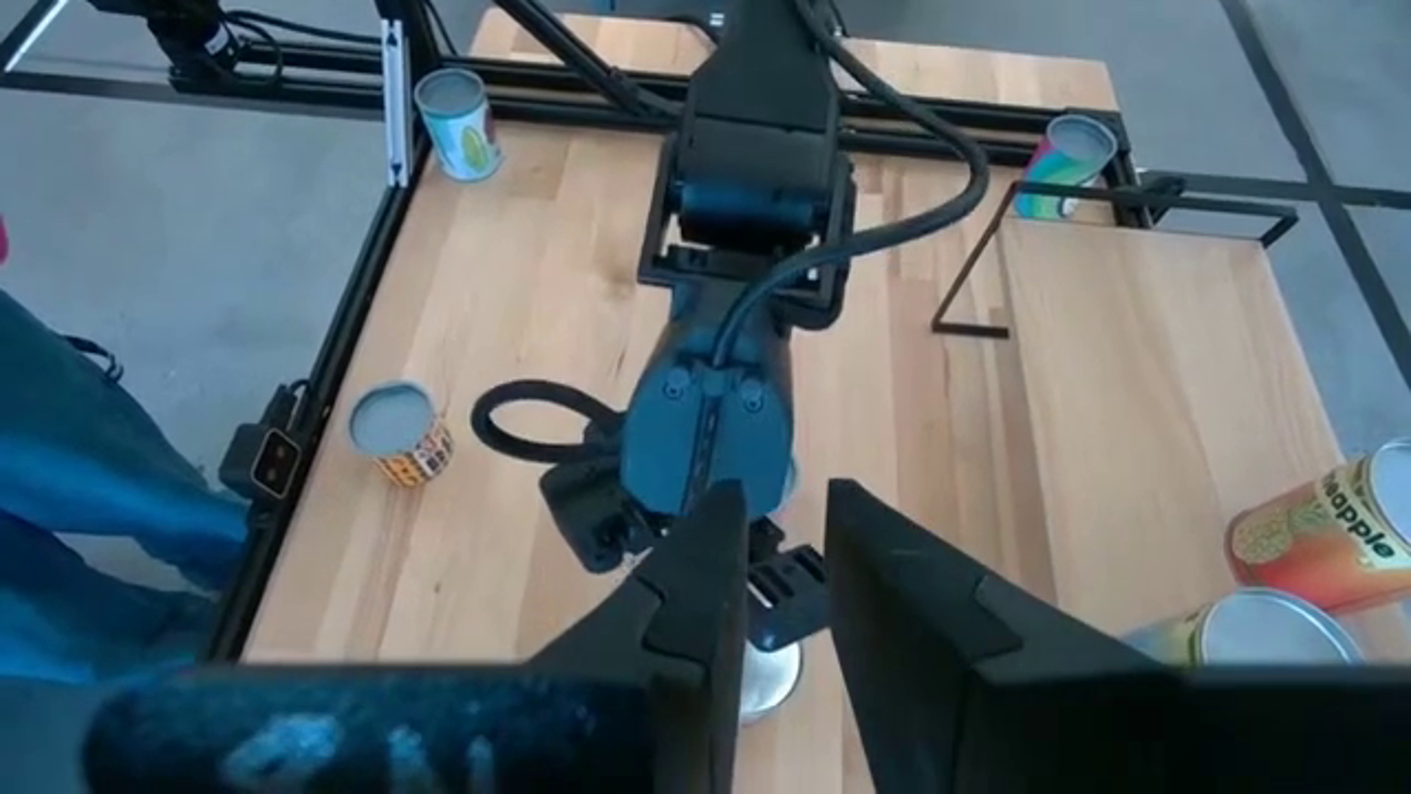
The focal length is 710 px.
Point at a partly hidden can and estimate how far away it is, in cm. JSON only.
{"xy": [1319, 548], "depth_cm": 35.0}
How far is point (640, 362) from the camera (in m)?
0.628
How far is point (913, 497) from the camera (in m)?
0.576
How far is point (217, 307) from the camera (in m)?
1.686
